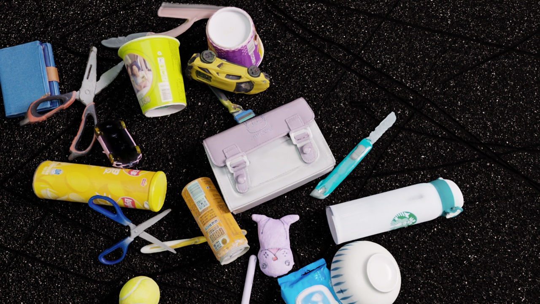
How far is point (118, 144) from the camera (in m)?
0.685
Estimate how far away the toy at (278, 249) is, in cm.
67.2
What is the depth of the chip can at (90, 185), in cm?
68.6
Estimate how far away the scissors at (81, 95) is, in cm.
73.3
